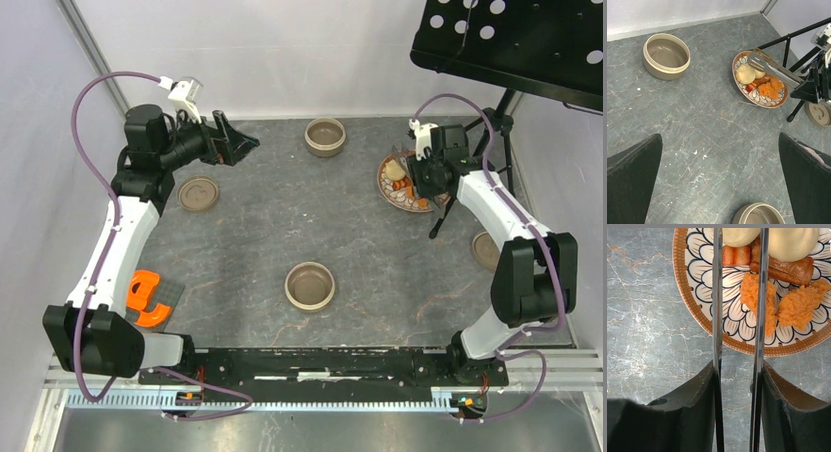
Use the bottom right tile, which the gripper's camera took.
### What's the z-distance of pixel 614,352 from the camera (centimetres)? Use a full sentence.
Pixel 614,352 is at a depth of 27.2 centimetres.

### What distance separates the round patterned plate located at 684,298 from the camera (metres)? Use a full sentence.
The range from the camera to the round patterned plate located at 684,298 is 0.213 metres.

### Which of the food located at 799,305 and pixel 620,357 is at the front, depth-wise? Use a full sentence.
Between the food located at 799,305 and pixel 620,357, the one closer to the camera is the food located at 799,305.

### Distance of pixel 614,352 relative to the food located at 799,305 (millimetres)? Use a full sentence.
The distance separating the food located at 799,305 and pixel 614,352 is roughly 234 millimetres.

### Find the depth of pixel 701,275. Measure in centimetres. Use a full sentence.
The camera is separated from pixel 701,275 by 22.6 centimetres.

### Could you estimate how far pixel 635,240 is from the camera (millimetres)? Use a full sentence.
The depth of pixel 635,240 is 239 millimetres.

